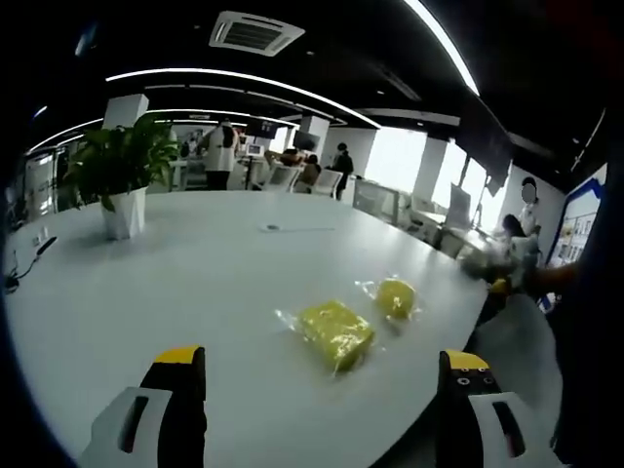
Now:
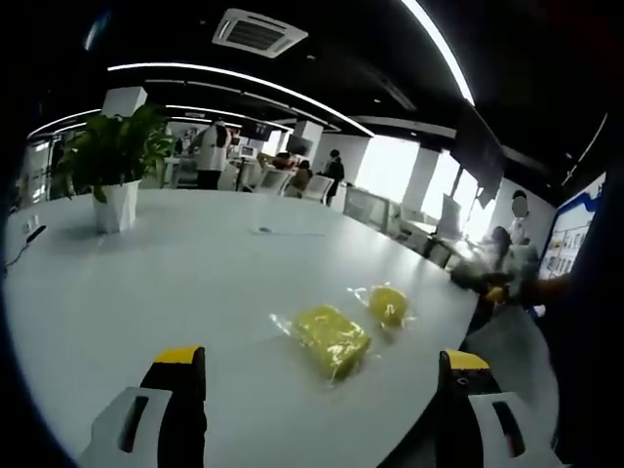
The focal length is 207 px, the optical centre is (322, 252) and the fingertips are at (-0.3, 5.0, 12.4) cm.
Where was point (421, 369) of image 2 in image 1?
[426, 362]
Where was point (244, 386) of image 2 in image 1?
[248, 380]
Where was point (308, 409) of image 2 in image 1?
[310, 401]
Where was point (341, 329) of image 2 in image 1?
[346, 322]
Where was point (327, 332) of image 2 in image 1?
[331, 326]
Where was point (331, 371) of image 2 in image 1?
[334, 365]
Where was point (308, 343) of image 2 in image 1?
[312, 338]
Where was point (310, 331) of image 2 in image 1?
[314, 326]
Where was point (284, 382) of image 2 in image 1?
[288, 376]
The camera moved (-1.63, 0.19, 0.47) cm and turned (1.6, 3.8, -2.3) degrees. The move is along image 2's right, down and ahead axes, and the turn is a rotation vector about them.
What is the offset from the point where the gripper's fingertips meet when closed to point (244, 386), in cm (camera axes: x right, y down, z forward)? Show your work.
Same point in image 1: (248, 380)
Lens distortion: too large to triangulate
Depth ≈ 17.8 cm
Right of the camera ≈ -8.5 cm
Down from the camera ≈ 14.5 cm
Offset = (right, down, depth) − fingertips = (-8.5, 14.5, 17.8) − (-0.3, 5.0, 12.4) = (-8.2, 9.5, 5.4) cm
Between the fingers? no
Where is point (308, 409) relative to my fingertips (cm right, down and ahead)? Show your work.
Same point in image 1: (310, 401)
Lens distortion: noticeable, but triangulation still works here
Corrected for the turn = (310, 401) rotated by (-1.6, -3.8, 2.3) degrees = (289, 410)
Disparity in x = 289 − 308 = -19 px
Pixels from centre = 289 − 322 = -33 px
Depth = (focal length × move right − pixels from centre × move ahead) / disparity = (207 × (-1.63) − (-33) × 0.47) / (-19) = (-337.41 − (-15.51)) / (-19) = -321.9 / (-19) = 16.9 cm
Right of the camera ≈ -1.5 cm
Down from the camera ≈ 16.2 cm
Offset = (right, down, depth) − fingertips = (-1.5, 16.2, 16.9) − (-0.3, 5.0, 12.4) = (-1.2, 11.2, 4.5) cm
Between the fingers? no
